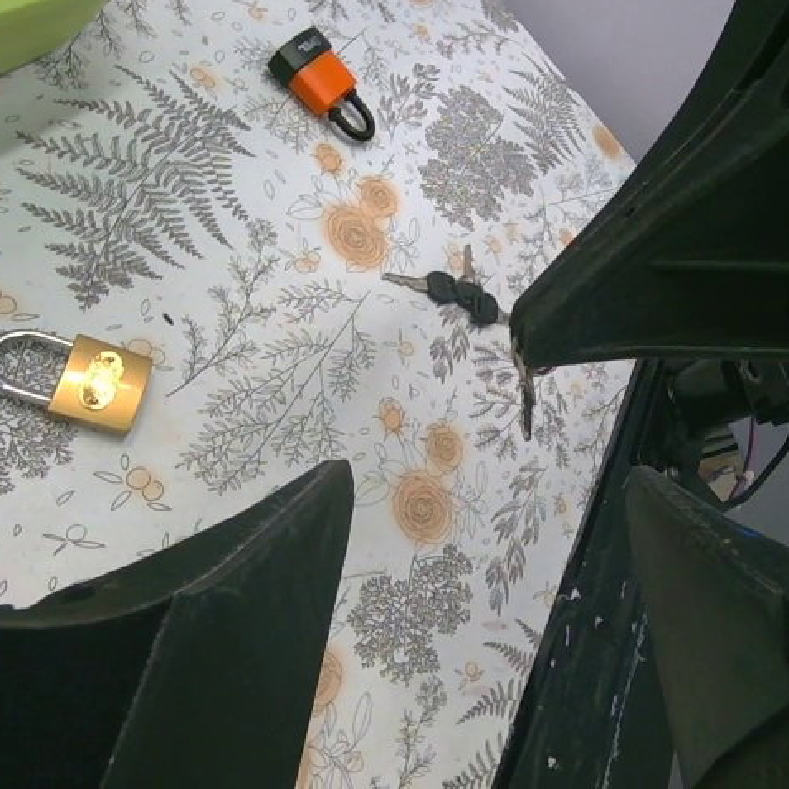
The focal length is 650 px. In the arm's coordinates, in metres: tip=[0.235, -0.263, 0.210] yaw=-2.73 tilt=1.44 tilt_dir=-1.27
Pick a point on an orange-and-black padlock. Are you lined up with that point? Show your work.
Orange-and-black padlock: pixel (305, 65)
Spot straight below the gripper: (212, 607)
Error right in the picture: about -0.025 m, after correcting for the viewing angle (in raw pixels, the point is right of the landing spot)
Error up in the picture: about 0.315 m
Picture right, in the arm's axes = (cos(yaw), sin(yaw)) = (cos(-2.73), sin(-2.73)) = (-0.916, -0.400)
Picture up, in the arm's axes = (-sin(yaw), cos(yaw)) = (0.400, -0.916)
Move = error right * picture right + error up * picture up = -0.025 * (-0.916, -0.400) + 0.315 * (0.400, -0.916) = (0.149, -0.279) m
New position = tip + move = (0.235, -0.263) + (0.149, -0.279) = (0.384, -0.542) m
Distance to move = sqrt(0.149^2 + (-0.279)^2) = 0.316 m
Lined up (within 0.02 m)? 0.316 >= 0.02, so no
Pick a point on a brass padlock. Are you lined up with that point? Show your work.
Brass padlock: pixel (103, 382)
Spot straight below the gripper: (212, 607)
Error right in the picture: about -0.068 m
Error up in the picture: about 0.080 m
Picture right, in the arm's axes = (cos(yaw), sin(yaw)) = (cos(-2.73), sin(-2.73)) = (-0.916, -0.400)
Picture up, in the arm's axes = (-sin(yaw), cos(yaw)) = (0.400, -0.916)
Move = error right * picture right + error up * picture up = -0.068 * (-0.916, -0.400) + 0.080 * (0.400, -0.916) = (0.094, -0.046) m
New position = tip + move = (0.235, -0.263) + (0.094, -0.046) = (0.329, -0.309) m
Distance to move = sqrt(0.094^2 + (-0.046)^2) = 0.105 m
Lined up (within 0.02 m)? 0.105 >= 0.02, so no
